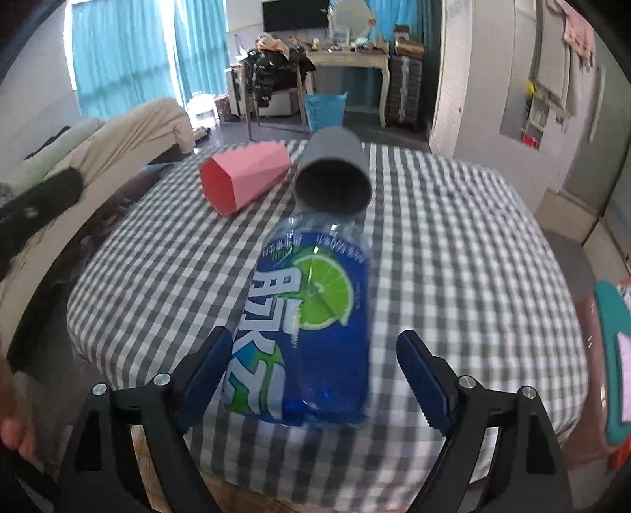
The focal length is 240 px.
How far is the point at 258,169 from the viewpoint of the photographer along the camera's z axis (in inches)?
9.12

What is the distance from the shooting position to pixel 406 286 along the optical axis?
183 millimetres

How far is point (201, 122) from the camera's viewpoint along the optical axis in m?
2.140

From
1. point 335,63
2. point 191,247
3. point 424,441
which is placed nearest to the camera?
point 424,441

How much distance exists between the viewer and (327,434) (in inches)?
4.57

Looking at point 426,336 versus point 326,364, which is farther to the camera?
point 426,336

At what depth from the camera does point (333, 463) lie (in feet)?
0.340

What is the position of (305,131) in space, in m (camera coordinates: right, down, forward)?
(-0.085, -1.116, 1.816)

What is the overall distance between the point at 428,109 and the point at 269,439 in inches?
95.36

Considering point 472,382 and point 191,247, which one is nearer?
point 472,382

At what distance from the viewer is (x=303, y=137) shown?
172.0 centimetres

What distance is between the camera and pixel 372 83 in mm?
1865

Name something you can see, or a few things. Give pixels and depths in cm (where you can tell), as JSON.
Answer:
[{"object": "pink faceted cup", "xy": [245, 178], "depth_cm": 22.0}, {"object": "grey round cup", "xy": [333, 174]}, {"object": "blue drink bottle", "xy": [312, 316], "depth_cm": 9.5}]

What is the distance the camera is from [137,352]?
14.7 centimetres

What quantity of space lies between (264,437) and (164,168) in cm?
192.3

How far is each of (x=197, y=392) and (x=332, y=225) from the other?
0.102 meters

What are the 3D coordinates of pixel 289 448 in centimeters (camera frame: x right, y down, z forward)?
(-1.5, 10.5, 11.1)

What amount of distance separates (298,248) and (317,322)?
39 mm
